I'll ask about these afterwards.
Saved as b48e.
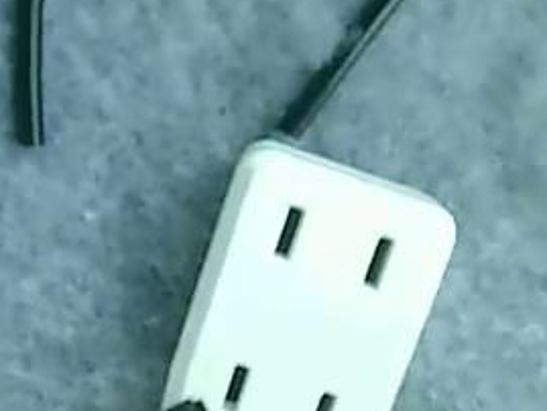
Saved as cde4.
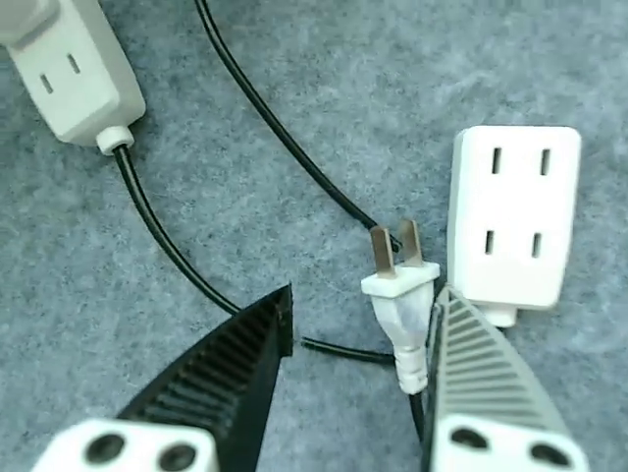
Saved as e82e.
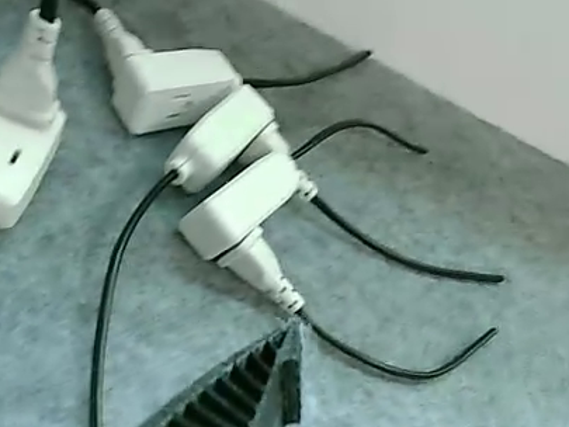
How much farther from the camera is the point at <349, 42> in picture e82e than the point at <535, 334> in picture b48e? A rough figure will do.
0.26 metres
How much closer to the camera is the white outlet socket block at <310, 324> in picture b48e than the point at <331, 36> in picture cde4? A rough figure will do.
0.02 metres
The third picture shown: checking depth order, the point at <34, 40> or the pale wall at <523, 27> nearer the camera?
the point at <34, 40>
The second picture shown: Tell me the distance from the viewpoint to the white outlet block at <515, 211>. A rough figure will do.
approx. 0.12 metres
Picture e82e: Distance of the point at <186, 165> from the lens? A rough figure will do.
approx. 0.27 metres
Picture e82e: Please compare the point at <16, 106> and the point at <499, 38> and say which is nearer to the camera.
the point at <16, 106>
